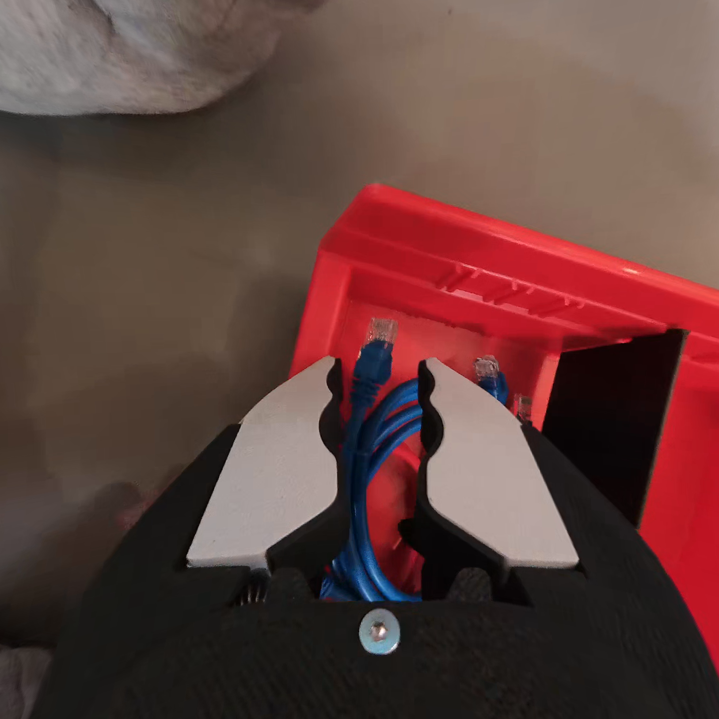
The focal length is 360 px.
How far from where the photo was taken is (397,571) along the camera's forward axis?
19.5 centimetres

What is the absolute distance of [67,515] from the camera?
0.193 m

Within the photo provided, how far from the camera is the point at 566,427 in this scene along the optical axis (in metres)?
0.185

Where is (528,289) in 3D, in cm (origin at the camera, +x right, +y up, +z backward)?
(6.5, 2.7, -13.5)

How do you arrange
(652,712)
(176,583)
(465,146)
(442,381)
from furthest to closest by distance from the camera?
(465,146), (442,381), (176,583), (652,712)

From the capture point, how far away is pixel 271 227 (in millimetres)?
204

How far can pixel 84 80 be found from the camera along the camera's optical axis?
5.64 inches

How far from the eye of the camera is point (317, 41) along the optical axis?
0.676ft

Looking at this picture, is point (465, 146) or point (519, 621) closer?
point (519, 621)

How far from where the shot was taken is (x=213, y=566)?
6.2 centimetres

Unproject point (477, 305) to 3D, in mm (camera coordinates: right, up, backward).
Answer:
(56, 25, -164)

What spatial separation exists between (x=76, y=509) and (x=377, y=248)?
0.672 feet

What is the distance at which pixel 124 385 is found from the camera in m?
0.196

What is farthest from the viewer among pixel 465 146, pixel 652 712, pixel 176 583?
pixel 465 146

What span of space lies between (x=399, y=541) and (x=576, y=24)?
326 mm

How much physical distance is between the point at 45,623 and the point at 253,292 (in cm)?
20.7

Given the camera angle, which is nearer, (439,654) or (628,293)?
(439,654)

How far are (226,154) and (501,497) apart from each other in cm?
21.3

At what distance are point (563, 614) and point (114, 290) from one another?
227 millimetres

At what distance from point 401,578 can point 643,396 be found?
6.09 inches

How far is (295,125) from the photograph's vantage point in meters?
0.205

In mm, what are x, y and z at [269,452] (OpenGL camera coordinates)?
(-21, -23, -85)

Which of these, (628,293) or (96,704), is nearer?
(96,704)
